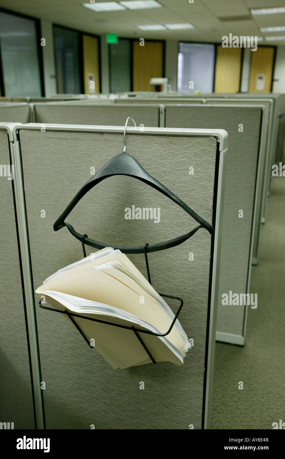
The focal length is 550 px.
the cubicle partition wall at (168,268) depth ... 1545 mm
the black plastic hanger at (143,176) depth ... 1395 mm
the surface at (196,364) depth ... 1596 mm
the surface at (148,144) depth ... 1463 mm
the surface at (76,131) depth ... 1515 mm
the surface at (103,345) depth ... 1510 mm
